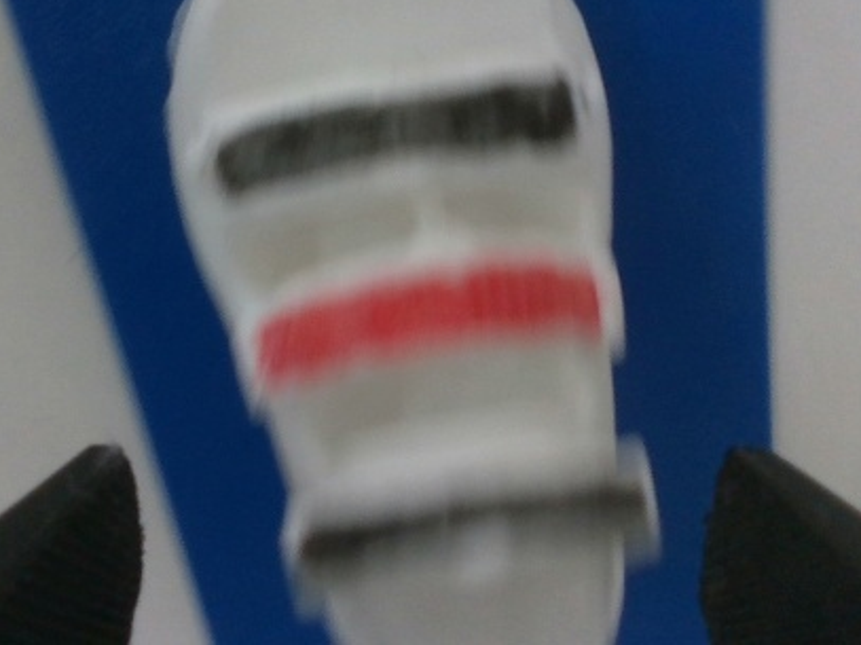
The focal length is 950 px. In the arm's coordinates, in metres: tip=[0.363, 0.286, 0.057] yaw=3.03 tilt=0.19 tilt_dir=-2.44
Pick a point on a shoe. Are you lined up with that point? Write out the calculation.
Shoe: at (405, 307)
Going straight down, the gripper lands at: (417, 527)
Offset right in the picture ~ -0.001 m
Offset up in the picture ~ 0.028 m
Picture right, in the arm's axes = (cos(yaw), sin(yaw)) = (cos(3.03), sin(3.03)) = (-0.994, 0.111)
Picture up, in the arm's axes = (-sin(yaw), cos(yaw)) = (-0.111, -0.994)
Move = offset right * picture right + offset up * picture up = -0.001 * (-0.994, 0.111) + 0.028 * (-0.111, -0.994) = (-0.002, -0.028) m
New position = tip + move = (0.363, 0.286) + (-0.002, -0.028) = (0.361, 0.258) m
Distance to move = sqrt((-0.002)**2 + (-0.028)**2) = 0.028 m
Lined up (within 0.02 m)? 0.028 >= 0.02, so no
